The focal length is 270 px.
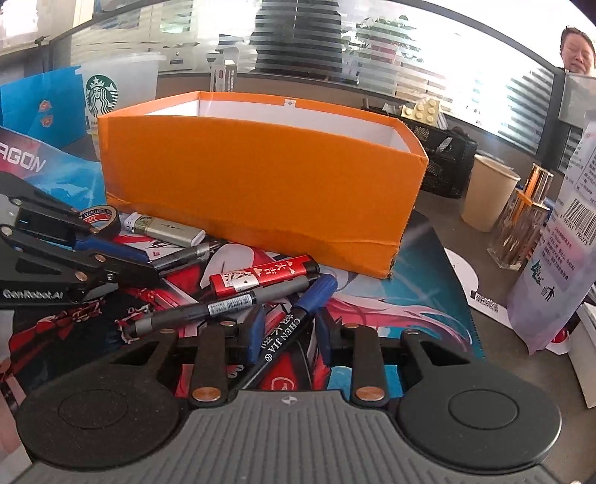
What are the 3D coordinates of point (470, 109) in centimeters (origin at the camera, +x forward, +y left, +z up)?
(40.3, -35.5, 26.8)

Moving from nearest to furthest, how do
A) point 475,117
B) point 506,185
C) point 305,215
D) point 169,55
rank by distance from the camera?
point 305,215 → point 506,185 → point 475,117 → point 169,55

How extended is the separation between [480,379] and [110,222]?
0.270 metres

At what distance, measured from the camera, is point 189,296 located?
181mm

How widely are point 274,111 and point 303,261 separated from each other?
0.787 ft

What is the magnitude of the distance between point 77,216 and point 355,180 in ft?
0.649

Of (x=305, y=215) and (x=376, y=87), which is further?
(x=376, y=87)

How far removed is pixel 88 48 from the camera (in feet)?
1.657

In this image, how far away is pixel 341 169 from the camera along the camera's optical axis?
0.174 meters

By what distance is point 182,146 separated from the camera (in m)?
0.192

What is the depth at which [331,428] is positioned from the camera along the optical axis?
46mm

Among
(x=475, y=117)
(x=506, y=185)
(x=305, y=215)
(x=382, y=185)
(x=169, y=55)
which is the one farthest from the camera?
(x=169, y=55)

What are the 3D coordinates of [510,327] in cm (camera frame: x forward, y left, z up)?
(18.1, -19.9, -7.1)

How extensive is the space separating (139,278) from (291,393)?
0.153 meters

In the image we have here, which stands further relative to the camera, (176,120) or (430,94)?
(430,94)

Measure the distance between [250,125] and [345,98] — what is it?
0.377 m

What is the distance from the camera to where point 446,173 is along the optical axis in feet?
1.283

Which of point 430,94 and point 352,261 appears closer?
point 352,261

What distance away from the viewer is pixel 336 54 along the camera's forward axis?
0.426 metres

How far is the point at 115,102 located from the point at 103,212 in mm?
223

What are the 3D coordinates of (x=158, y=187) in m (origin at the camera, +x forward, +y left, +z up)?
(0.219, 0.112, 0.052)

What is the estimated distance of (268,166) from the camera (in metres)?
0.185

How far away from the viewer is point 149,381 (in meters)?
0.056
